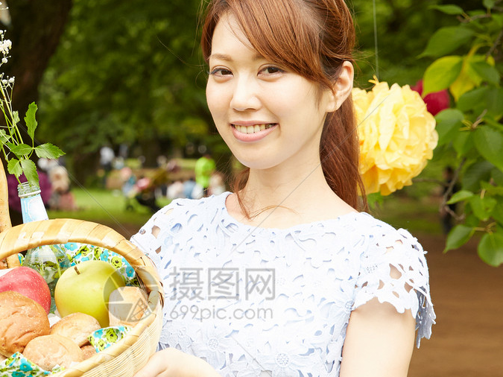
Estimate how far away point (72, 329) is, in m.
1.178
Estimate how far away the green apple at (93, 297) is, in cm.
123.7
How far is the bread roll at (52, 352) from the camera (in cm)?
110.4
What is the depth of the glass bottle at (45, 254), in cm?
135.3
